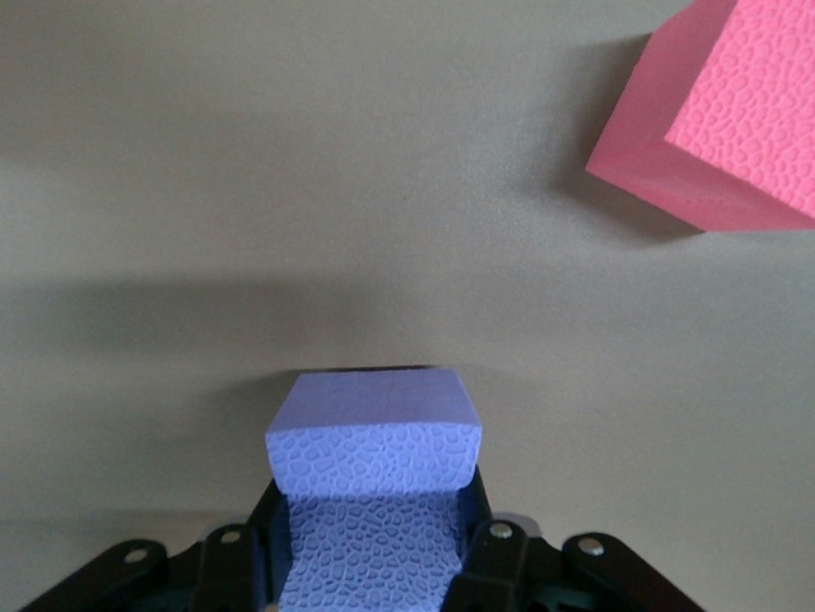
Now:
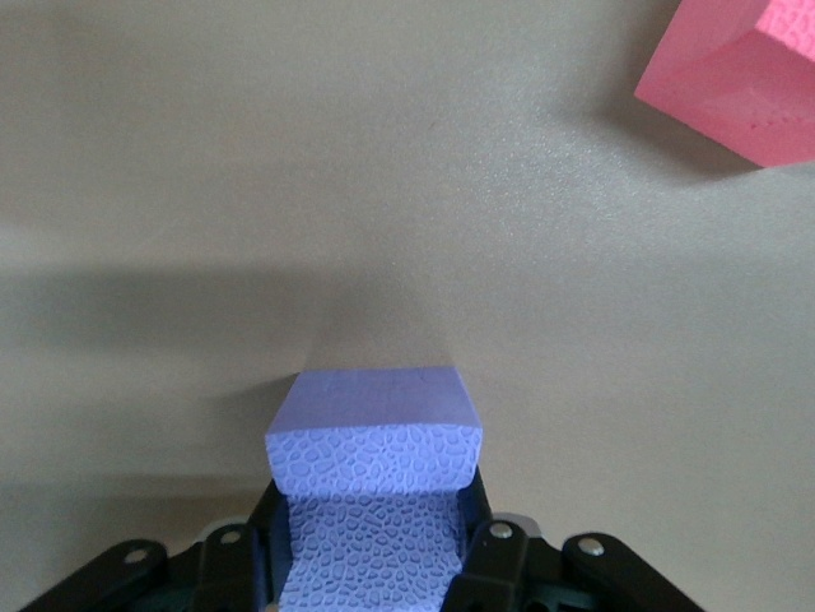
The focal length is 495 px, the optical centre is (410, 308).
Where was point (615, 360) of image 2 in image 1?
[575, 404]
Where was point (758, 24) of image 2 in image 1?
[666, 137]
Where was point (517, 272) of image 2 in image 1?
[484, 327]
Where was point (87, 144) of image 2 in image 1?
[101, 220]
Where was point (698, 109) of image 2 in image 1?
[640, 184]
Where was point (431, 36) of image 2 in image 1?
[402, 121]
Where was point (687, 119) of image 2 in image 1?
[633, 190]
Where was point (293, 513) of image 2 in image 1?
on the gripper
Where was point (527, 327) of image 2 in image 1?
[494, 375]
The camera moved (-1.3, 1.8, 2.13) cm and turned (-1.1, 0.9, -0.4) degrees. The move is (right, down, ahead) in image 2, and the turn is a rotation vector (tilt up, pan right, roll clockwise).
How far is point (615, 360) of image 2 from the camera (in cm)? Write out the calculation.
Match in image 1: (575, 404)
Lens distortion: small
With the camera's turn undone = (575, 404) rotated by (1.1, -0.9, 0.4) degrees = (565, 395)
Disparity in x = 565 − 615 = -50 px
Pixels from centre = 565 − 410 = 155 px
Depth = (focal length × move right − pixels from centre × move ahead) ÷ disparity = (495 × (-1.3) − 155 × 2.13) ÷ (-50) = (-643.5 − 330.15) ÷ (-50) = -973.65 ÷ (-50) = 19.5 cm
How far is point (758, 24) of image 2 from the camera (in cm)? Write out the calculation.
Match in image 1: (666, 137)
Lens distortion: small
With the camera's turn undone = (666, 137) rotated by (1.1, -0.9, 0.4) degrees = (659, 129)
Disparity in y = 129 − 24 = 105 px
Pixels from centre = 129 − 308 = -179 px
Depth = (focal length × move down − pixels from centre × move ahead) ÷ disparity = (495 × 1.8 − (-179) × 2.13) ÷ 105 = (891 − (-381.27)) ÷ 105 = 1272.27 ÷ 105 = 12.1 cm
